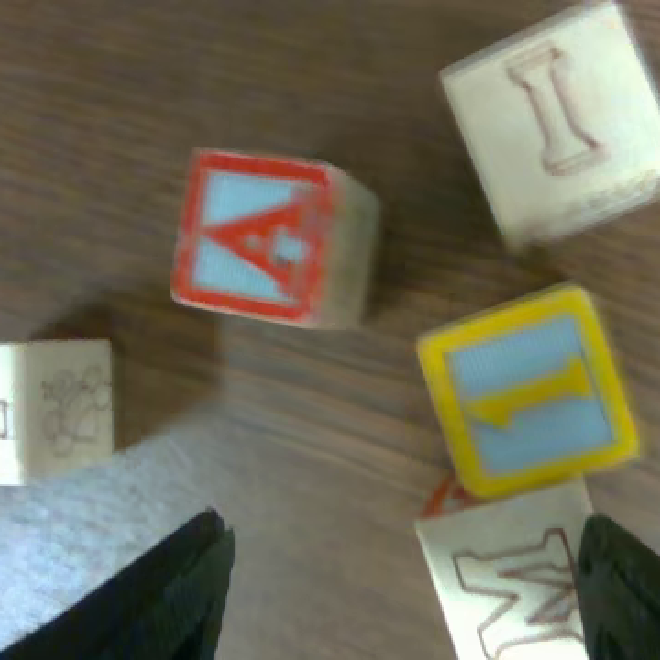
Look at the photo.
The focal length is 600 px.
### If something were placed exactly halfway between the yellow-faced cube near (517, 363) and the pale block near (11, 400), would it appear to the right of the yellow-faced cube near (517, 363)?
No.

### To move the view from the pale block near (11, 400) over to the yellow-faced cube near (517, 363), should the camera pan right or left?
Right.

